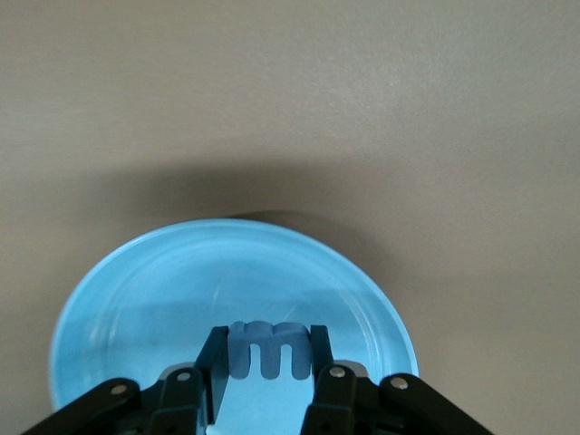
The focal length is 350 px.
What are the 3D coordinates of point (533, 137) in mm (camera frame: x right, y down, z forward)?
(119, -40, 172)

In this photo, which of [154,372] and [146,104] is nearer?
[146,104]

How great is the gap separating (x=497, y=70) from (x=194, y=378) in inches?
7.35

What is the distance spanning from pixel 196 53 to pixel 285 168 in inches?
2.77

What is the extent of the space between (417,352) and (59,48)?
24.7cm

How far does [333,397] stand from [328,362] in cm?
2.4

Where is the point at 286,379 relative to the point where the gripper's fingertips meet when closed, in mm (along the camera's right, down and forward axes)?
(8, 33, 37)

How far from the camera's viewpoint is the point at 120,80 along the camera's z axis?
173 millimetres

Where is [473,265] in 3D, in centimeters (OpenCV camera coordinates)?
(9.7, 2.5, 18.7)

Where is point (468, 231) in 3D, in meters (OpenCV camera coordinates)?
(0.093, 0.007, 0.183)

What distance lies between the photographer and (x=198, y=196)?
7.27 inches

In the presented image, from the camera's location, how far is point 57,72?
173 mm

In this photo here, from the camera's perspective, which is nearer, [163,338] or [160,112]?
[160,112]

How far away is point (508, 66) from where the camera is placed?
0.542ft

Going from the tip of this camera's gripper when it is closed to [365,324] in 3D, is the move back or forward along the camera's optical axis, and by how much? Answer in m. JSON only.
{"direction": "forward", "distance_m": 0.022}

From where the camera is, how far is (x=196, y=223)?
16.1cm

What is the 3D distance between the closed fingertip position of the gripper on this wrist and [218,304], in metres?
0.043

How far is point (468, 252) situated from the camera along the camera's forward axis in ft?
0.609

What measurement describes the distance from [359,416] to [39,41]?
21.5 cm

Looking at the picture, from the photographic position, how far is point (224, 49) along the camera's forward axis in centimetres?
16.8

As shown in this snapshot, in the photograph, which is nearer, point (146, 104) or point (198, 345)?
point (146, 104)

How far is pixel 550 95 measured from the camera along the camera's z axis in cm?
16.7

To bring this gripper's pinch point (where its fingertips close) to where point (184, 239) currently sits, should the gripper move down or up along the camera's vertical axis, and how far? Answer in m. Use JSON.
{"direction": "up", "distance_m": 0.049}

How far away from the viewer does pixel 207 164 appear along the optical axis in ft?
0.593

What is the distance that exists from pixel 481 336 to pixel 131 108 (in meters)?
0.224
